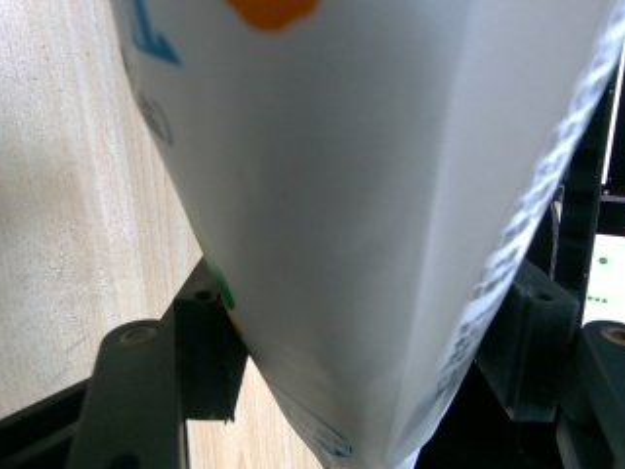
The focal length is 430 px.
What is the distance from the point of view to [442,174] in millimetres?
46

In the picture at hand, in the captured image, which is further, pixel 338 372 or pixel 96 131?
pixel 96 131

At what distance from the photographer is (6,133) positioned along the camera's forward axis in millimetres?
137

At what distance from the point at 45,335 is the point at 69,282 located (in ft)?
0.07

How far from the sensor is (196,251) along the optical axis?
213 mm

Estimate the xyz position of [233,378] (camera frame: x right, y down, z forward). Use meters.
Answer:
(-0.016, 0.028, 0.084)

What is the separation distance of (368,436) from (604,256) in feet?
4.33

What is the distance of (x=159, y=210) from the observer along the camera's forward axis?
191 millimetres

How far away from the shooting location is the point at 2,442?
0.203ft

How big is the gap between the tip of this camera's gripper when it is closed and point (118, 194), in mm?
110

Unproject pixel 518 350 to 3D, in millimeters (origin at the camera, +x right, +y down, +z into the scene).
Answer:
(38, 22, 78)

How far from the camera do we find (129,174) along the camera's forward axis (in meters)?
0.18

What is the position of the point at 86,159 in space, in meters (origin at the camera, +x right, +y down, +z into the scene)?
(-0.085, -0.028, 0.160)

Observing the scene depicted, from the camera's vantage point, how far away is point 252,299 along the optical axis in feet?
0.22

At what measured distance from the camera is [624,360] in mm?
64

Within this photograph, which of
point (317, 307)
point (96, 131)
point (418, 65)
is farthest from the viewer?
point (96, 131)

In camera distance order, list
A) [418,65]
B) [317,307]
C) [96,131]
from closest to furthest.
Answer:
[418,65] → [317,307] → [96,131]

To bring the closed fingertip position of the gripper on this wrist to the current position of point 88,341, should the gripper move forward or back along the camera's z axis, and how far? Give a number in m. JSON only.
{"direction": "forward", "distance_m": 0.057}

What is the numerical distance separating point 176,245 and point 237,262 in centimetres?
14.9

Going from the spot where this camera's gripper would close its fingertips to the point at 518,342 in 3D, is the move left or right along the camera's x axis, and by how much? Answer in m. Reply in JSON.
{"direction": "right", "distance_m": 0.028}

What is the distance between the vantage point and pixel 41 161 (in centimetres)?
14.7

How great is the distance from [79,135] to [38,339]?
0.07 m

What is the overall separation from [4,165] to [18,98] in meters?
0.02

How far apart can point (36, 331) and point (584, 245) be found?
4.249 ft

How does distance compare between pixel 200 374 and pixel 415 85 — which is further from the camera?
pixel 200 374

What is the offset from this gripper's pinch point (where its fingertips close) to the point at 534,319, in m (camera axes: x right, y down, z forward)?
(0.029, 0.009, -0.037)

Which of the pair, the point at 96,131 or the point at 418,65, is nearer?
the point at 418,65
